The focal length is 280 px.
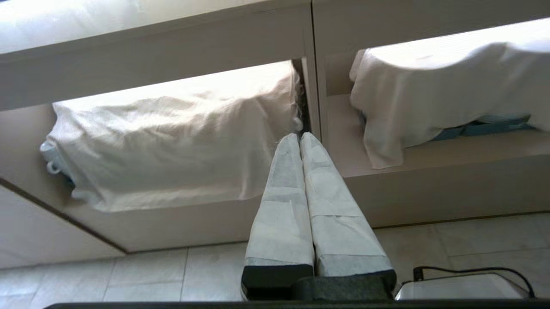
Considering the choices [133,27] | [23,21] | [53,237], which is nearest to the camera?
[133,27]

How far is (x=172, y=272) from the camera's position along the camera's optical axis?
110.1 centimetres

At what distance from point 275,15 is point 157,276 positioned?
1073mm

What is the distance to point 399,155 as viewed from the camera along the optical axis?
0.76m

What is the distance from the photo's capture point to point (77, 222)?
0.95 m

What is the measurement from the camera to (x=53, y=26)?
478 mm

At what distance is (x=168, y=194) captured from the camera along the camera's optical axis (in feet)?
2.72

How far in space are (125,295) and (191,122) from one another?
31.08 inches

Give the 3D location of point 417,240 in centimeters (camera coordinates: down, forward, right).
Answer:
(29.8, 101.1, 50.9)

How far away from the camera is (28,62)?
45.6 cm

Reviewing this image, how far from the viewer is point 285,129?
74.8 centimetres

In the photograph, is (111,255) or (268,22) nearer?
(268,22)

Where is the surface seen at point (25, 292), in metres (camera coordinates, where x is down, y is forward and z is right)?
(0.558, 1.165, -1.045)

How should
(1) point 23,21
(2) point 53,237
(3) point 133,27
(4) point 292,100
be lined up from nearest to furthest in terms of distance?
(3) point 133,27 → (1) point 23,21 → (4) point 292,100 → (2) point 53,237

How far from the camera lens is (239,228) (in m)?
1.00

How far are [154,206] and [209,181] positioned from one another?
184mm

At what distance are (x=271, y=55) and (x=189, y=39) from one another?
0.436 feet

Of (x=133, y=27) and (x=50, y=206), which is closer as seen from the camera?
(x=133, y=27)

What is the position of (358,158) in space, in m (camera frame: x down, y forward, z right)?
(0.000, 0.800, 0.234)

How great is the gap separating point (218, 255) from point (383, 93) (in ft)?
2.76

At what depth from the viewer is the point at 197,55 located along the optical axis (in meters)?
0.46

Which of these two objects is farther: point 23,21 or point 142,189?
point 142,189

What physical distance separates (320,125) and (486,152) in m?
0.49
